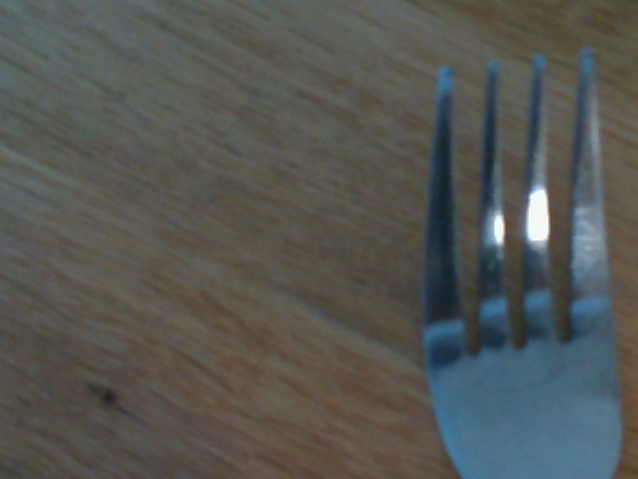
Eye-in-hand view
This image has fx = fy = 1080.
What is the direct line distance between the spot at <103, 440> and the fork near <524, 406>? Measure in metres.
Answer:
0.064
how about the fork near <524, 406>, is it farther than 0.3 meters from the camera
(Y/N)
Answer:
N
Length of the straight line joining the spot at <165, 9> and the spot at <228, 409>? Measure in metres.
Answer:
0.066
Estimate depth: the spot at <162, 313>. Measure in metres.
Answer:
0.167
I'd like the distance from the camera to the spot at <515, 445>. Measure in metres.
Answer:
0.161
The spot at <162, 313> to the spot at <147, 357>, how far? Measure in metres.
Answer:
0.007
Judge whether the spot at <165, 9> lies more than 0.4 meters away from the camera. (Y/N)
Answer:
N
